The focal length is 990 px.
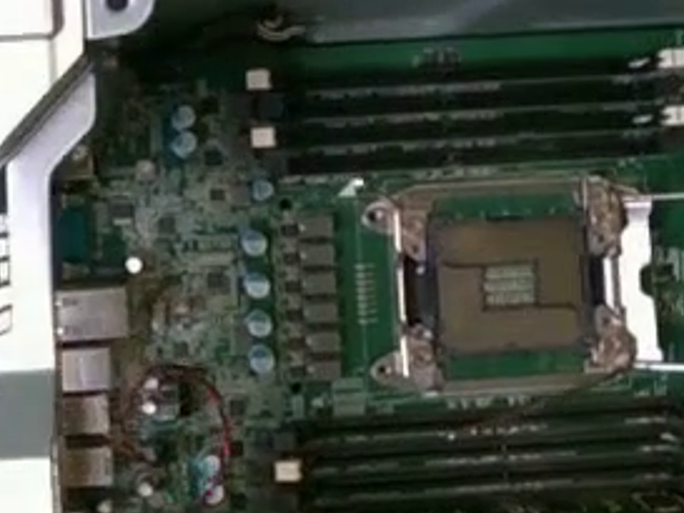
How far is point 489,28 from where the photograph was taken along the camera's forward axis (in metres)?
0.36

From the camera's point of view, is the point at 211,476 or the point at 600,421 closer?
the point at 211,476

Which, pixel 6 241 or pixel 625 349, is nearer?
pixel 6 241

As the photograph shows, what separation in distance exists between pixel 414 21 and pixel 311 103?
0.151 feet

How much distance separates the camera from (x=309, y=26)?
0.35 m

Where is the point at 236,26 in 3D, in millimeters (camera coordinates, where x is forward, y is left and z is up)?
(320, 34, 76)

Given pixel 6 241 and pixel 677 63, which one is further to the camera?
pixel 677 63

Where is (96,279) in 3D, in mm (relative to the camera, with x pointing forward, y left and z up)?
(338, 86, -8)

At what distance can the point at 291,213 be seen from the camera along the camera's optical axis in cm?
36.0

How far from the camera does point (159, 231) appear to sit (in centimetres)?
35.1

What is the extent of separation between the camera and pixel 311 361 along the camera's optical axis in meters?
0.36

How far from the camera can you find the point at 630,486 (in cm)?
37.6

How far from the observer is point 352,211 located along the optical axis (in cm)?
36.4

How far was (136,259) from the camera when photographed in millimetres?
348

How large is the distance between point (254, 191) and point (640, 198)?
13.7 centimetres

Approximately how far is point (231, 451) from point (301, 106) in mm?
126

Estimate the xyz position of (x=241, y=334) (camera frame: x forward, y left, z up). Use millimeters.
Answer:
(357, 37, -28)

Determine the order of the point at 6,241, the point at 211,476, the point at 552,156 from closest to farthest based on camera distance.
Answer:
1. the point at 6,241
2. the point at 211,476
3. the point at 552,156

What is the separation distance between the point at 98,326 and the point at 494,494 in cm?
15.4

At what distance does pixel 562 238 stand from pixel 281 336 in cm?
10.8

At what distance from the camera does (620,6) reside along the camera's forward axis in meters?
0.34

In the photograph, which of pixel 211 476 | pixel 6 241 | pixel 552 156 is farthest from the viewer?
pixel 552 156

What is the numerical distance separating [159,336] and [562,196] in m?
0.16
